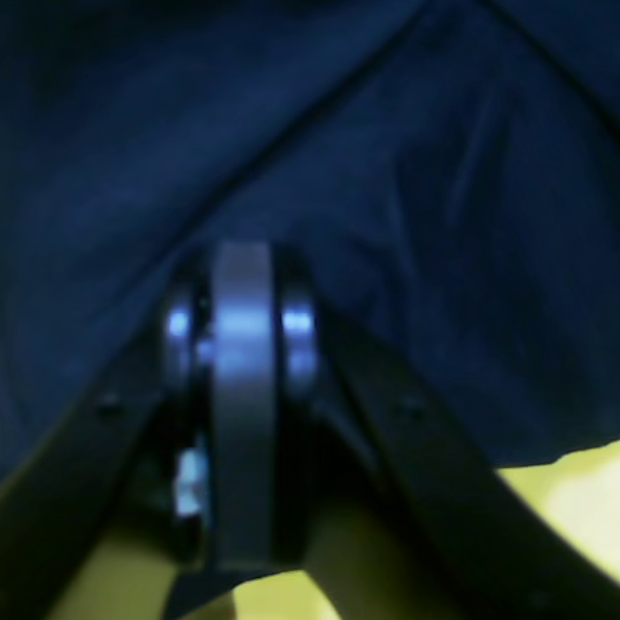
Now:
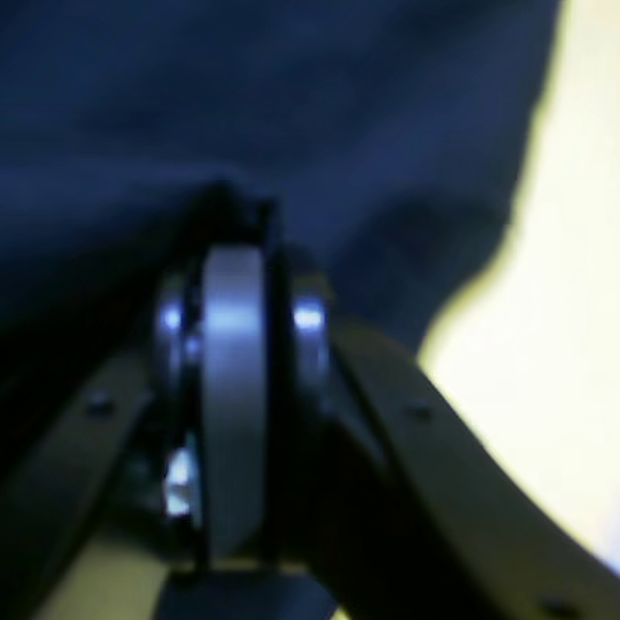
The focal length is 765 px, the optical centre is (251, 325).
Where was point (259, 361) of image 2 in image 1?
moved
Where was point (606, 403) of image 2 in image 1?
out of view
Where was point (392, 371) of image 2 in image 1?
on the gripper
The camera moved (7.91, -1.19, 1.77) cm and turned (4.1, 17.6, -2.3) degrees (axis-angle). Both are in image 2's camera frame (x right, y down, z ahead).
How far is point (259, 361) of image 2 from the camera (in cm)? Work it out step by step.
Same point in image 1: it moved, so can't triangulate
Depth by eye ≈ 9.7 cm
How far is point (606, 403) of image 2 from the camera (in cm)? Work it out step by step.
Same point in image 1: out of view, so can't triangulate
Depth by eye ≈ 41.2 cm
